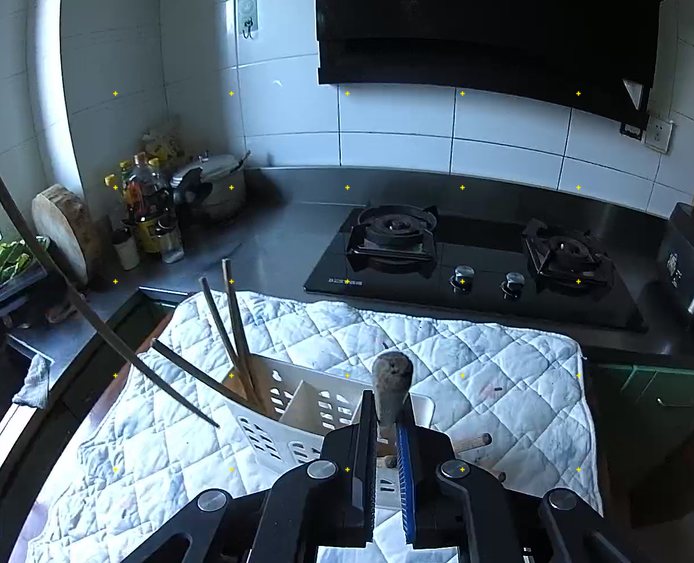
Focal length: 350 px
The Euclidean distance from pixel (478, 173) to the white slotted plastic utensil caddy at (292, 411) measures 873 millimetres.
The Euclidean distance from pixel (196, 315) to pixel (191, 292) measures 132 millimetres.
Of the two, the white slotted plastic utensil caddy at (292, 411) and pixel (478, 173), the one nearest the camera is the white slotted plastic utensil caddy at (292, 411).
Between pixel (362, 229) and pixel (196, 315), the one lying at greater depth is pixel (362, 229).
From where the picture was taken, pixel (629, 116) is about 626 millimetres away.
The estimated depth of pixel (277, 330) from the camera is 581 millimetres.
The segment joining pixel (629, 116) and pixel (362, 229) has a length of 794 millimetres.
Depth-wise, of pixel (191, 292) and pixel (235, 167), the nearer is pixel (191, 292).
